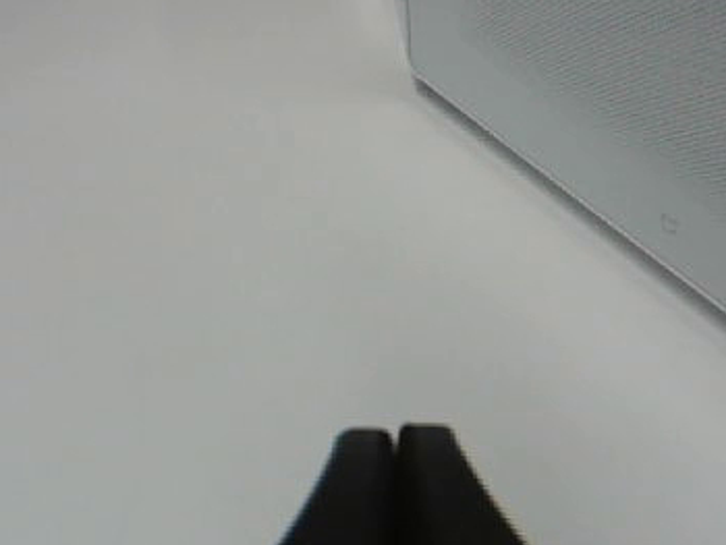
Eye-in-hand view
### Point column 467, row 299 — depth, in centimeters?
43.5 centimeters

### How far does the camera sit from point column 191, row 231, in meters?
0.475 meters

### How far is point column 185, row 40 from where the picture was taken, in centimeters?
57.3 centimeters

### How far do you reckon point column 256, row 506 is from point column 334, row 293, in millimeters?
103 millimeters

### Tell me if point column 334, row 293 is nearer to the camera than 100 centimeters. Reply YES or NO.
YES

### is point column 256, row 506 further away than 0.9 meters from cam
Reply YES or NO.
NO

